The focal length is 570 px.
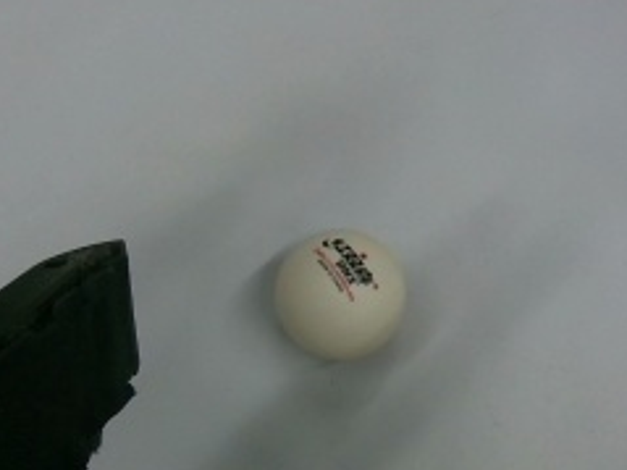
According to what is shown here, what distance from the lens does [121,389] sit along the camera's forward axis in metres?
0.087

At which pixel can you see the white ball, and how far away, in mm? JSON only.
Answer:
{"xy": [337, 292], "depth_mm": 158}

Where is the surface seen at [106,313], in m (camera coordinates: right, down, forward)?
(-0.030, 0.011, 0.084)

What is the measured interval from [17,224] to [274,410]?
0.364ft

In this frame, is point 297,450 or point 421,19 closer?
point 297,450

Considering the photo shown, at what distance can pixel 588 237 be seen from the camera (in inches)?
7.94

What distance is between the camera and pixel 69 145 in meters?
0.215

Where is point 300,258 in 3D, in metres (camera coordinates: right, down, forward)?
(-0.003, 0.007, 0.168)

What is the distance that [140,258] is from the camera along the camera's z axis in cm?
20.1

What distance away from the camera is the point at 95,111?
220 mm

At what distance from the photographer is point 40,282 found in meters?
0.079

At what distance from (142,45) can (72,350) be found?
181 millimetres

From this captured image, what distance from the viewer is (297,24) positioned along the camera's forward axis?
0.233 m

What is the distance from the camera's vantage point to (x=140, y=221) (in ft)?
0.673

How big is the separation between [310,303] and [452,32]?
0.137m

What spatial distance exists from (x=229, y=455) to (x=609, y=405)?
0.414 feet

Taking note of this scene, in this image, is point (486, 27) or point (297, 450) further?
point (486, 27)
